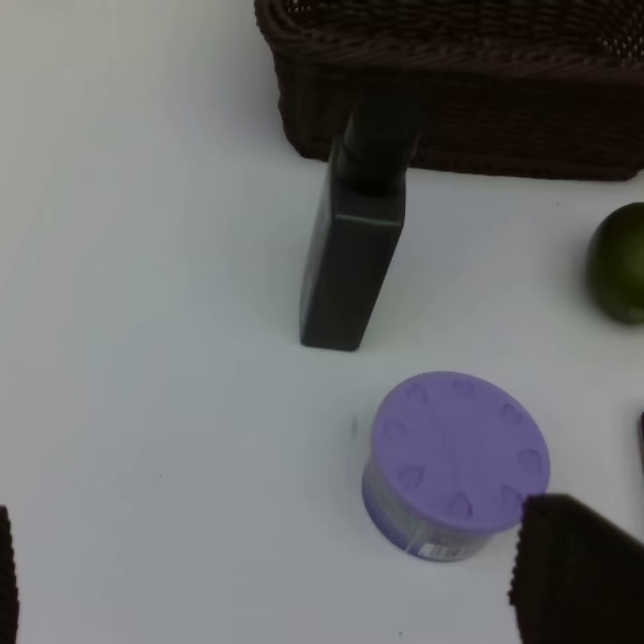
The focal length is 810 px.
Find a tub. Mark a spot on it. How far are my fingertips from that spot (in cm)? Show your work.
Where the fingertips would meet: pixel (264, 524), depth ≈ 12.4 cm
Tub: pixel (459, 463), depth ≈ 34.7 cm
Ahead = object depth − fingertip depth = 34.7 − 12.4 = 22.3 cm
Right of the fingertips ≈ 8.9 cm
Down from the fingertips ≈ 2.8 cm
Distance = √(ahead² + right² + down²) = √(22.3² + 8.9² + 2.8²) = 24.2 cm
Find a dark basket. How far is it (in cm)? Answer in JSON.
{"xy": [450, 109], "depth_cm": 47.4}
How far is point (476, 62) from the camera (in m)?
0.439
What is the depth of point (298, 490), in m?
0.392
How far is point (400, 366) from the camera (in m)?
0.441
